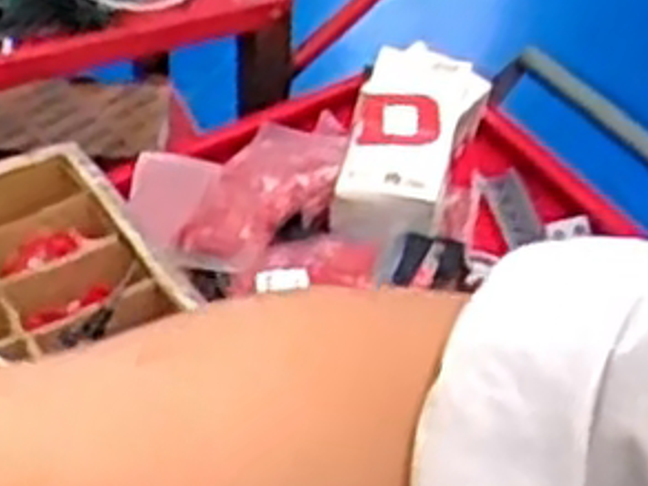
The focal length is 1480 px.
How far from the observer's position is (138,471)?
31.4 cm

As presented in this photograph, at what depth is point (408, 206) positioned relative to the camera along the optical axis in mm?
1210

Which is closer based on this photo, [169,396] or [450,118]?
[169,396]

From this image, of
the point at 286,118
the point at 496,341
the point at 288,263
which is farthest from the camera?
the point at 286,118

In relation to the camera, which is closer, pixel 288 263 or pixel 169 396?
pixel 169 396

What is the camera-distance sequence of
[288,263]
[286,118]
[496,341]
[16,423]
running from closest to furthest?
1. [16,423]
2. [496,341]
3. [288,263]
4. [286,118]

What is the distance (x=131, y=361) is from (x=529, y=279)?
97 millimetres

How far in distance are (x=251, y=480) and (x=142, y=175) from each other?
96.5 cm

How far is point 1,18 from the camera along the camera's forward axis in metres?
1.353

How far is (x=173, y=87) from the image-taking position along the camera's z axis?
177.6cm

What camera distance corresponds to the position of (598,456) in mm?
313

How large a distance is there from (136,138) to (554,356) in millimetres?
1490

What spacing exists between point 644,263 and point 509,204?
965 millimetres

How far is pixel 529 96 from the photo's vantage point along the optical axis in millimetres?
1423

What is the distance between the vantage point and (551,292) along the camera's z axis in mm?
349

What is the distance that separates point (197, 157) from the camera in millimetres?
1335

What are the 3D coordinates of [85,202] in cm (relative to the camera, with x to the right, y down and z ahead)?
(-18.9, -3.2, 116.7)

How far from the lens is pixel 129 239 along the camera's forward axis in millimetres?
1115

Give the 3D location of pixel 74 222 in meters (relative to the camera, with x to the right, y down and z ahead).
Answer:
(-0.198, -0.017, 1.167)

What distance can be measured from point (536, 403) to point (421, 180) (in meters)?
0.896

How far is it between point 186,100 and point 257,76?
13.96 inches

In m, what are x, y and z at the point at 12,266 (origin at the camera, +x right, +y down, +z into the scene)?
(-0.240, 0.018, 1.131)
